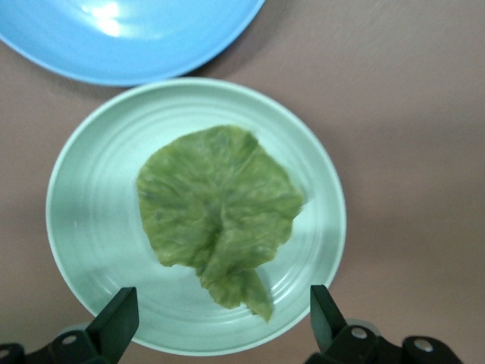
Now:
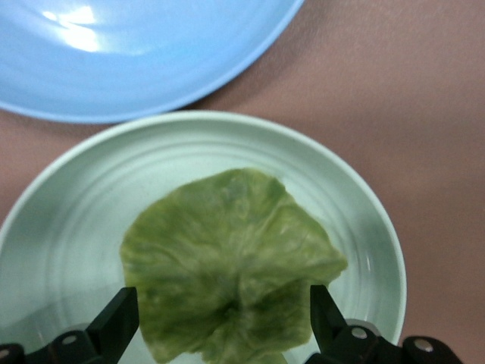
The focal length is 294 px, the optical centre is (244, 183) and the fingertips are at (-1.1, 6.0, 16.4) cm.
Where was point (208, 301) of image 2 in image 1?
[199, 222]
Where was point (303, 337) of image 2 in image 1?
[270, 255]
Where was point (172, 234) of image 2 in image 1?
[174, 173]
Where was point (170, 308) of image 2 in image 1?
[170, 226]
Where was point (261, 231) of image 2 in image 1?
[239, 172]
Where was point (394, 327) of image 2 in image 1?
[337, 247]
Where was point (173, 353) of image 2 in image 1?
[172, 257]
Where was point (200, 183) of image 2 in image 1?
[194, 134]
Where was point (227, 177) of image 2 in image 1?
[215, 131]
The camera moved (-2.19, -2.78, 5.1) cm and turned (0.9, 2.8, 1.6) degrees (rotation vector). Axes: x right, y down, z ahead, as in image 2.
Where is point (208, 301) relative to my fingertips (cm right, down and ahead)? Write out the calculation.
In image 1: (199, 222)
Lens distortion: small
With the camera's turn undone = (199, 222) rotated by (-0.9, -2.8, -1.6) degrees = (185, 229)
Disparity in y = 229 - 301 = -72 px
Pixels from centre = 229 - 183 = 46 px
Depth = (focal length * move down - pixels from centre * move ahead) / disparity = (294 * (-2.78) - 46 * 5.1) / (-72) = (-817.32 - 234.6) / (-72) = -1051.92 / (-72) = 14.6 cm
Right of the camera = (x - centre x) * depth / focal length = (208 - 244) * 14.6 / 294 = -1.8 cm
Down from the camera = (y - centre y) * depth / focal length = (301 - 183) * 14.6 / 294 = 5.9 cm
Offset = (right, down, depth) - fingertips = (-1.8, 5.9, 14.6) - (-1.1, 6.0, 16.4) = (-0.7, -0.1, -1.8) cm
Would closing now pinch that exact spot? yes
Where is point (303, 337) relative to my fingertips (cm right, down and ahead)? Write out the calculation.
In image 1: (270, 255)
Lens distortion: small
With the camera's turn undone = (270, 255) rotated by (-0.9, -2.8, -1.6) degrees = (258, 259)
Disparity in y = 259 - 337 = -78 px
Pixels from centre = 259 - 183 = 76 px
Depth = (focal length * move down - pixels from centre * move ahead) / disparity = (294 * (-2.78) - 76 * 5.1) / (-78) = (-817.32 - 387.6) / (-78) = -1204.92 / (-78) = 15.4 cm
Right of the camera = (x - centre x) * depth / focal length = (303 - 244) * 15.4 / 294 = 3.1 cm
Down from the camera = (y - centre y) * depth / focal length = (337 - 183) * 15.4 / 294 = 8.1 cm
Offset = (right, down, depth) - fingertips = (3.1, 8.1, 15.4) - (-1.1, 6.0, 16.4) = (4.2, 2.1, -1.0) cm
Would closing now pinch that exact spot? no
